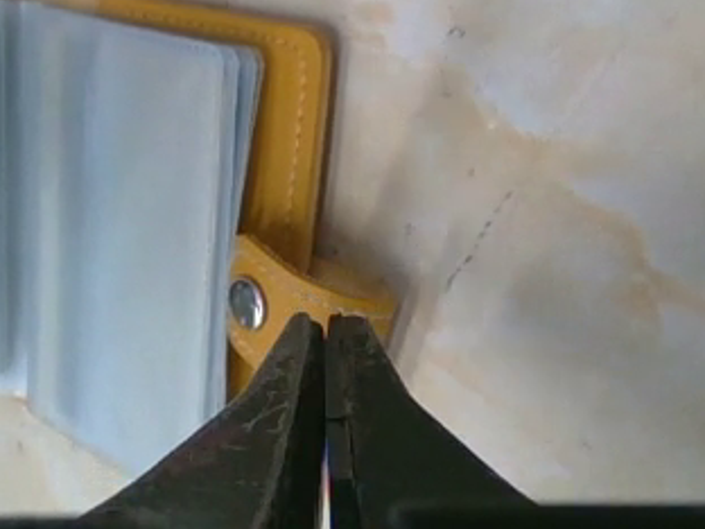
Query: Is point (285, 503) more distant from the camera than 2.2 in?
Result: yes
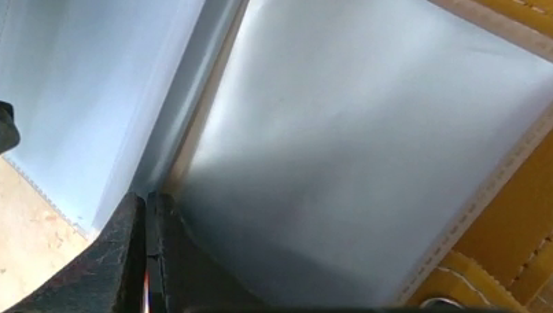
Query: Is point (206, 26) more distant from the camera than 11 in?
Result: no
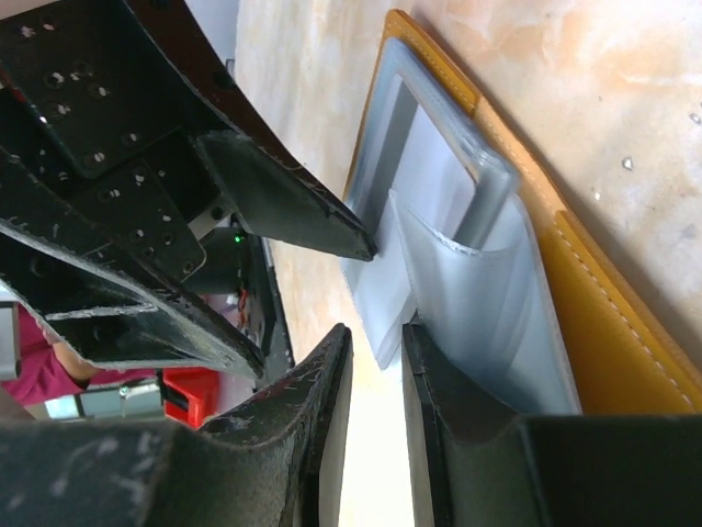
Query: Is point (54, 266) more distant from the camera than 4.2 in?
Result: yes
